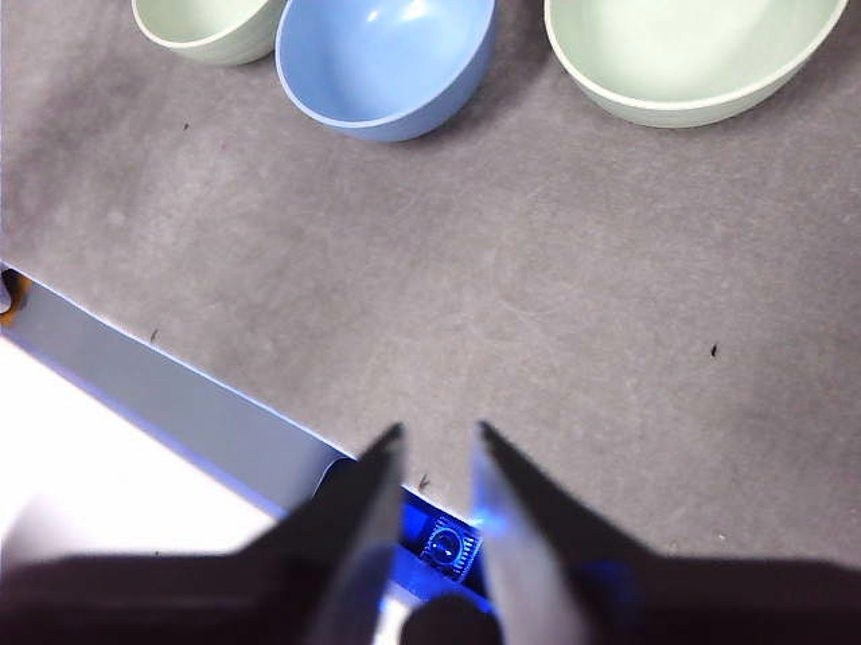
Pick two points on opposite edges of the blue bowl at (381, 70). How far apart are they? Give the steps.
Actual size ~ 12.2 cm
Opposite edges: (279, 70), (486, 70)
Apparent size = 486 - 279 = 207 px
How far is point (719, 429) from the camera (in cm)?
28.8
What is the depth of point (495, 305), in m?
0.341
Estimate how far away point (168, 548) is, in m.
0.377
